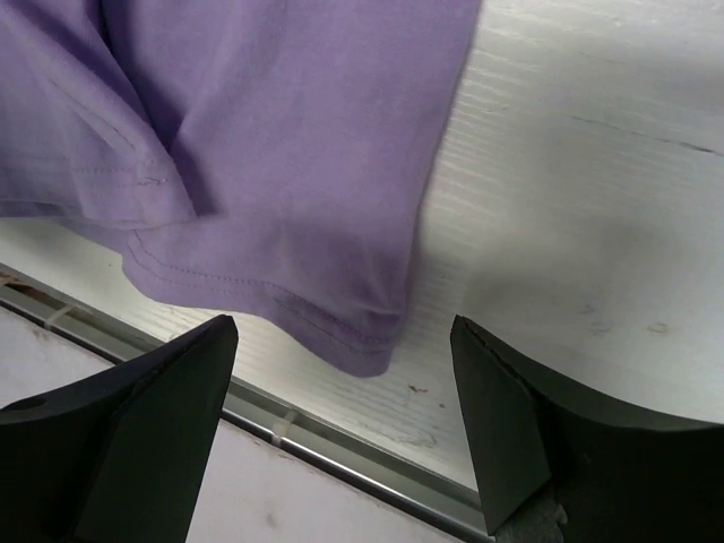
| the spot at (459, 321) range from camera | 5.6 in. |
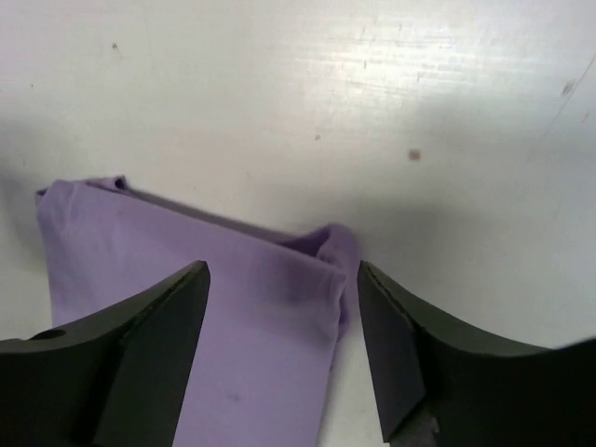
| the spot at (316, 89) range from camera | 8.0 in. |
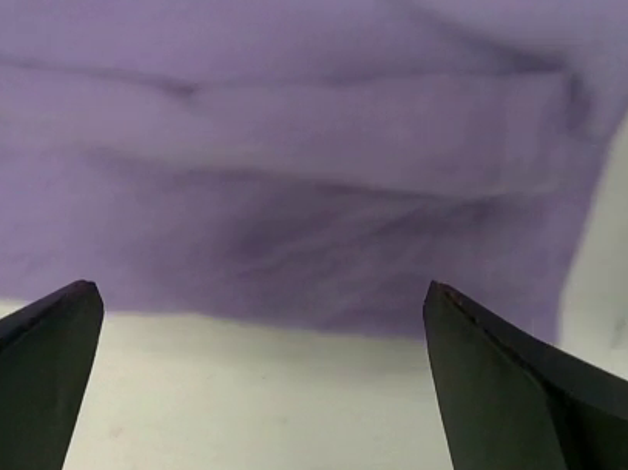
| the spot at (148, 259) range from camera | 9.5 in. |
